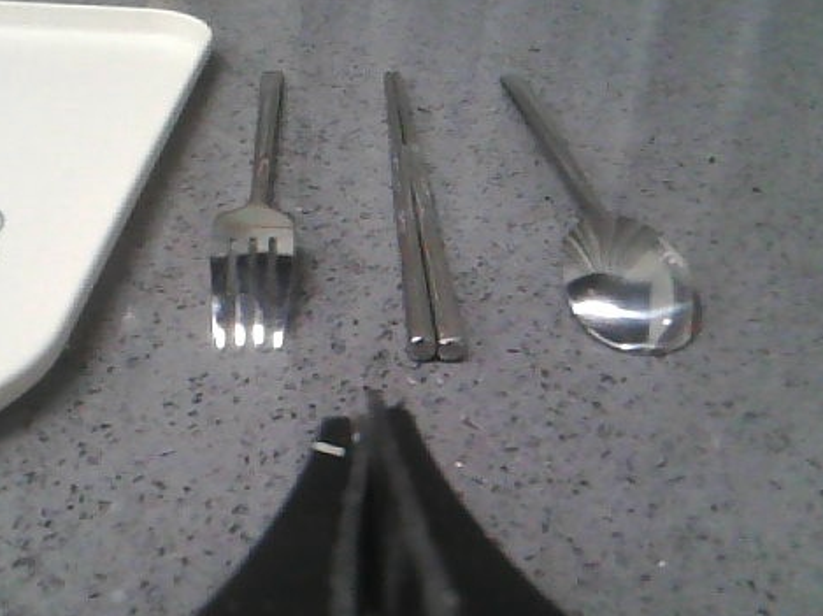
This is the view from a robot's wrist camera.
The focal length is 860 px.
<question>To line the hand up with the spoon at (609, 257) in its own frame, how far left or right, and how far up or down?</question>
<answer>7.2 cm right, 2.4 cm down</answer>
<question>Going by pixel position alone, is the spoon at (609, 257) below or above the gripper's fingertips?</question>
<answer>above</answer>
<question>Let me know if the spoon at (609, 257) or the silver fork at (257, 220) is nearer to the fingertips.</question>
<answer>silver fork</answer>
